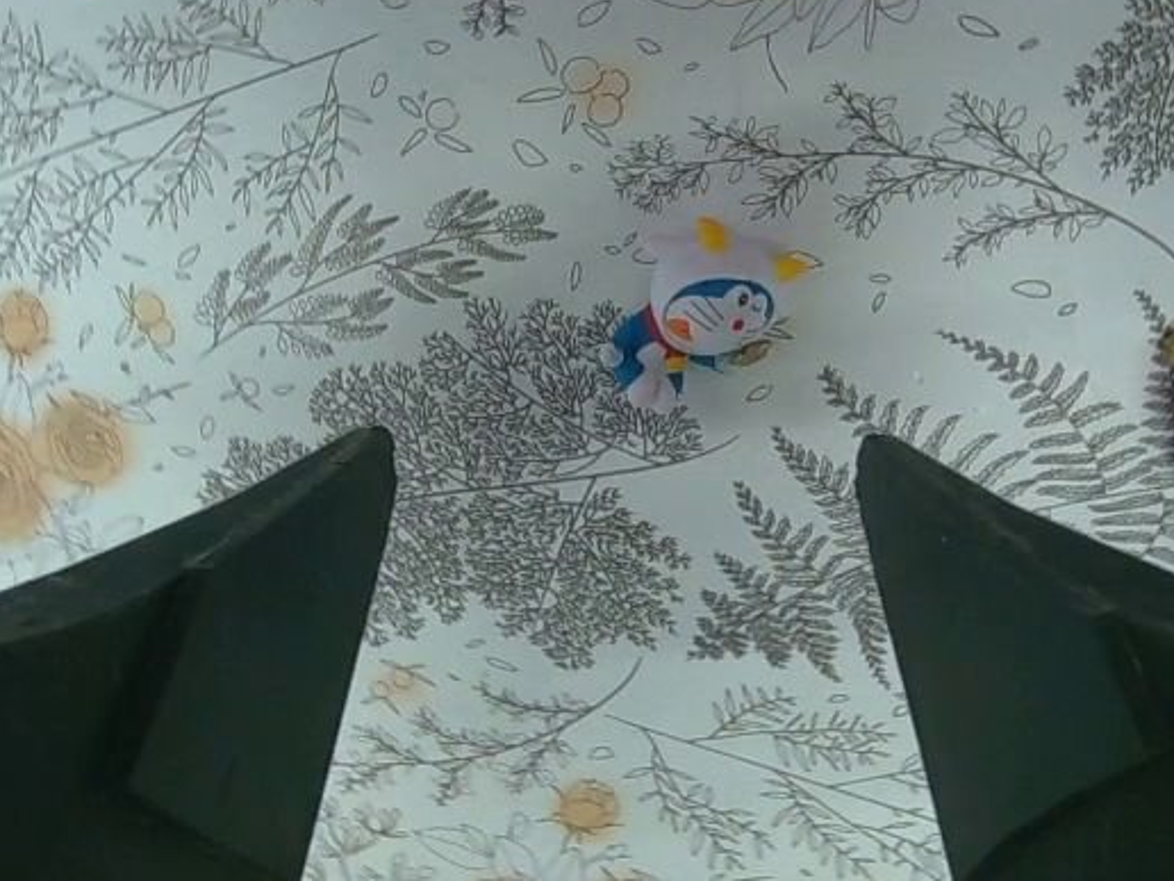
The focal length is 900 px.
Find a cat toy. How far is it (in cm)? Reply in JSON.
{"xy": [708, 317], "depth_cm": 19.0}
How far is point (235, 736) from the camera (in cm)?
9.1
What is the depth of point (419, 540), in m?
0.25
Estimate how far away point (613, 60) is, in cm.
20.8
